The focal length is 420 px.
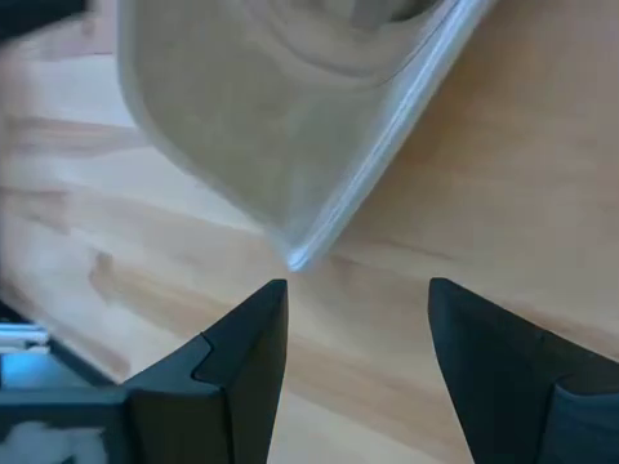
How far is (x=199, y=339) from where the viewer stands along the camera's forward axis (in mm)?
73

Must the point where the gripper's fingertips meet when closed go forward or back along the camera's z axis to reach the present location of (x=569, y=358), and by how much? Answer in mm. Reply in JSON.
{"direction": "back", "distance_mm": 45}

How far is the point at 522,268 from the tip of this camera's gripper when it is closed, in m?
0.068

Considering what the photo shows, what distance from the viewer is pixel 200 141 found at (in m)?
0.179

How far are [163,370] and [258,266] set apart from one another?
0.514ft

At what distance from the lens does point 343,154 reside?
17.0 centimetres

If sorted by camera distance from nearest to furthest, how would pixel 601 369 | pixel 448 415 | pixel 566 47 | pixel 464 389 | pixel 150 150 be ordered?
1. pixel 601 369
2. pixel 464 389
3. pixel 566 47
4. pixel 448 415
5. pixel 150 150

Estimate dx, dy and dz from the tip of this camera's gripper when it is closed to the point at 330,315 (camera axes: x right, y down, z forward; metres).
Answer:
(-0.006, 0.020, 0.085)

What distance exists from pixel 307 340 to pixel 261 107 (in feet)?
0.359

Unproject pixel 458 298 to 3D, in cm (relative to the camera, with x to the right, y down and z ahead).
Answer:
(3.3, 1.5, 9.2)

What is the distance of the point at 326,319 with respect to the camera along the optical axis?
0.640 feet

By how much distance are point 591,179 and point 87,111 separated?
12.19 inches

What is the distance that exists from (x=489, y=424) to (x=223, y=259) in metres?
0.178

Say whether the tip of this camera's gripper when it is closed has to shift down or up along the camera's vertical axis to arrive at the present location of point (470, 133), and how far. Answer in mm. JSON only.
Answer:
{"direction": "up", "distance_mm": 54}

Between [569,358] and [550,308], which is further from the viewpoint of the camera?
[550,308]

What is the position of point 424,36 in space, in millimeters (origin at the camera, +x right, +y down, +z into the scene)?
(41, -69, 147)

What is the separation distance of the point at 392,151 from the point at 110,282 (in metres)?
0.240

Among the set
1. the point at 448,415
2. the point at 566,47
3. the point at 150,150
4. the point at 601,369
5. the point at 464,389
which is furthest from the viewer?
the point at 150,150

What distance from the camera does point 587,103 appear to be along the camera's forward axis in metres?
0.127

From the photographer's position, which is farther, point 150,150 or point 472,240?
point 150,150

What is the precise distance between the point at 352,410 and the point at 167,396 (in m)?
0.168

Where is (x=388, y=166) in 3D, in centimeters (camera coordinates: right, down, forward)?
(3.2, -2.6, 16.9)

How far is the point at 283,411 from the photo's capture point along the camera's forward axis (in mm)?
218

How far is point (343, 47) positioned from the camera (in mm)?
162

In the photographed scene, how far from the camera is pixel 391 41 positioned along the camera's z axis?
15.4 cm

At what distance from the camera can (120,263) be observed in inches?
11.72

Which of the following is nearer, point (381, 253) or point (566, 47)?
point (566, 47)
